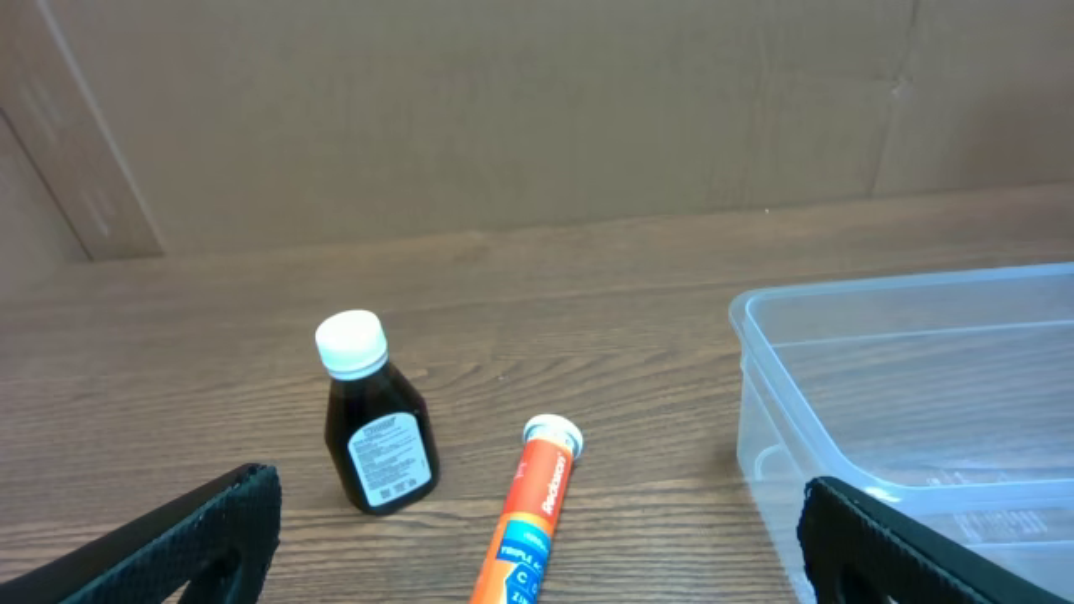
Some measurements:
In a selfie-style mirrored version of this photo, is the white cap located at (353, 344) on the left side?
no

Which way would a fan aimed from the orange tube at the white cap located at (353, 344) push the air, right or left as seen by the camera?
left

